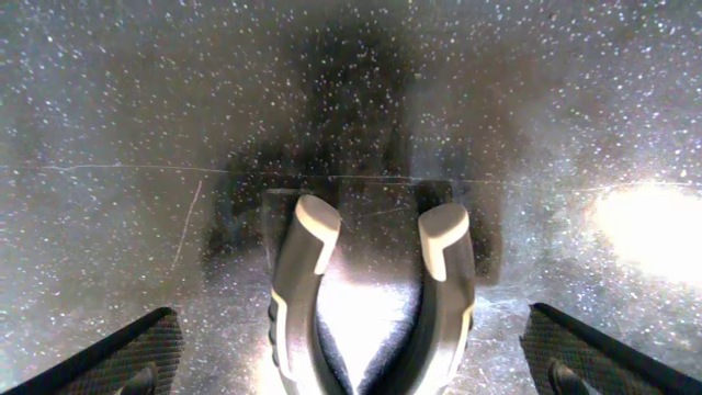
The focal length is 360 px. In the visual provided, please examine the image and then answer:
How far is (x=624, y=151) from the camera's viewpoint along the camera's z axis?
9.7 centimetres

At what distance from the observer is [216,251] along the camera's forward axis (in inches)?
4.12

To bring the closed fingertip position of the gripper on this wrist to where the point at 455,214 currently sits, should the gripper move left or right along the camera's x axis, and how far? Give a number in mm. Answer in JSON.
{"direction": "right", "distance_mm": 28}

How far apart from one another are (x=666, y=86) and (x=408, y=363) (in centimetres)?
10.5

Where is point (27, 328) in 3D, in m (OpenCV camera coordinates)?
(-0.101, 0.041, 0.113)

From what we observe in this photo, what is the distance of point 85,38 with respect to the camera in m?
0.08

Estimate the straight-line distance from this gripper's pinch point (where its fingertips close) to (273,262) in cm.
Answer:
2.9

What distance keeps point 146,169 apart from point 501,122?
0.10 meters

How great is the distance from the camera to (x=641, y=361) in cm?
6.2

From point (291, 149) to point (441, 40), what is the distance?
46 millimetres

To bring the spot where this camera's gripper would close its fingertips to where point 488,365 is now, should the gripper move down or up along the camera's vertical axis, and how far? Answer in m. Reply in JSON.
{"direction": "down", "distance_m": 0.023}

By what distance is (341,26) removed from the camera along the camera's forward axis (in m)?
0.08

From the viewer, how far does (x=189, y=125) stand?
9.2 cm

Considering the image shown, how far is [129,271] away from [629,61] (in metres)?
0.15

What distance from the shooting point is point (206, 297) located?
0.11m

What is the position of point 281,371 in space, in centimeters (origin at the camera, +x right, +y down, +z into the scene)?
(-1.8, 5.0, 10.2)

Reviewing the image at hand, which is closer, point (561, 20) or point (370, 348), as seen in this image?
point (561, 20)

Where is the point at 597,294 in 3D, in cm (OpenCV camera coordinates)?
(8.2, 3.1, 11.4)

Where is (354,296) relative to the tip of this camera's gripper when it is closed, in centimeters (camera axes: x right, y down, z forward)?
(0.3, -0.5, 1.5)

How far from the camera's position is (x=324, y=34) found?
0.279ft

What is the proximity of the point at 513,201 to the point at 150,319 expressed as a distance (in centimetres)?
10.3

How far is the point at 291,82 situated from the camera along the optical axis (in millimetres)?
89

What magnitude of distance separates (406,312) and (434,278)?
0.03 metres
